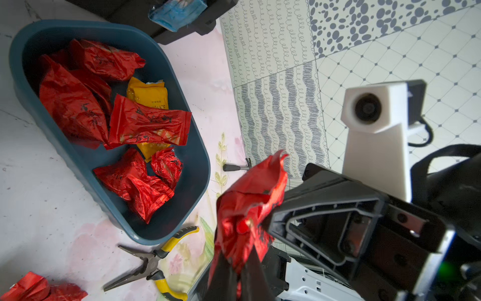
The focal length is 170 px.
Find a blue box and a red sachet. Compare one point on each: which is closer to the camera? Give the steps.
Blue box: at (44, 36), depth ≈ 14.8 cm
Red sachet: at (142, 189), depth ≈ 22.9 cm
Compare the depths: 14.8 < 22.9
Closer to the camera: blue box
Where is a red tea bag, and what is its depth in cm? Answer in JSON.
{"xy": [112, 63], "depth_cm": 20.4}
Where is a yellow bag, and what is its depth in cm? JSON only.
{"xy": [147, 94], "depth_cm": 24.0}
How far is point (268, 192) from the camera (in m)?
0.082
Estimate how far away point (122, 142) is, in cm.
20.8
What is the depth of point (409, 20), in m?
0.410
